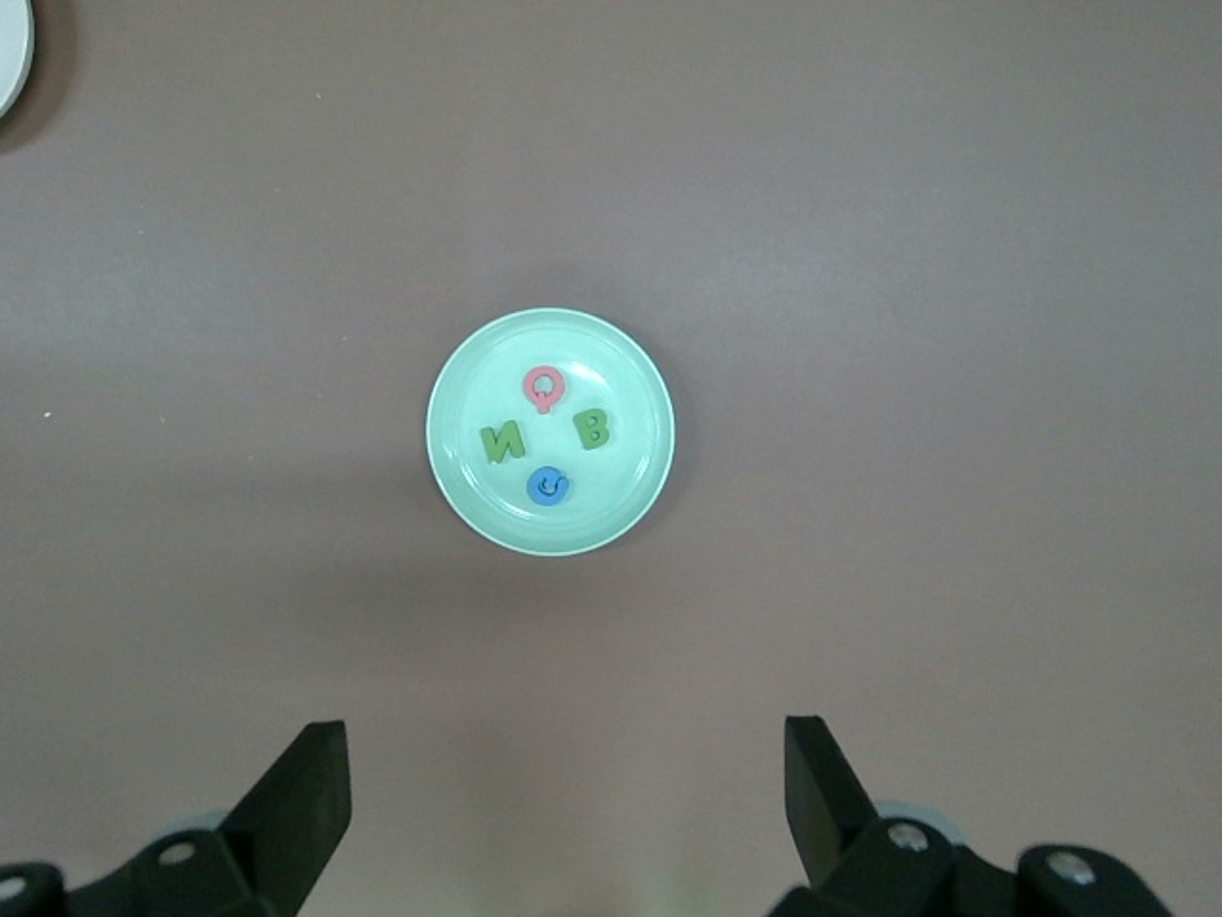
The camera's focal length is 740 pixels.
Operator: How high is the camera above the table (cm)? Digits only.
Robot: 61.0
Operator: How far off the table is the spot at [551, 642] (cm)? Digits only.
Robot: 0.0
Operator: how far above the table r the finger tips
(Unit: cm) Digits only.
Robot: 45.5
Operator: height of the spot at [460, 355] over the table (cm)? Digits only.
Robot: 2.4
